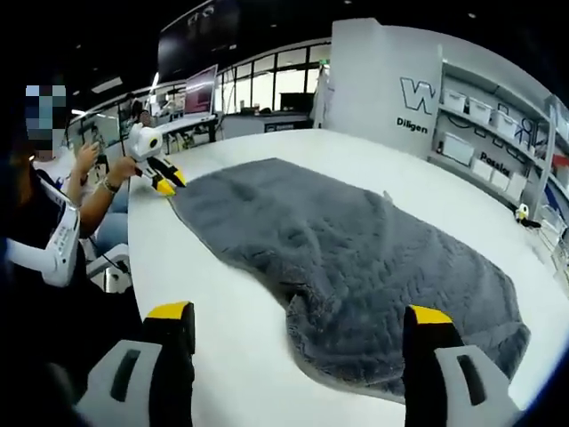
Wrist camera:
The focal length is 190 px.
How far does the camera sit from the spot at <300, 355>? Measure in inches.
The spot at <300, 355> sits about 5.2 inches away.
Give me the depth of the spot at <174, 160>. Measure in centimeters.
Roughly 56.8 centimeters.
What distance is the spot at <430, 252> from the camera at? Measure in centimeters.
It's roughly 23.3 centimeters from the lens.
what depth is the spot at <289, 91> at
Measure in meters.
Maybe 3.649 meters.
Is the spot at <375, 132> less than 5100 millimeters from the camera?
Yes
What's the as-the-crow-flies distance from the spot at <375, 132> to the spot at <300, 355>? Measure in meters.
About 2.914 meters, straight-line.
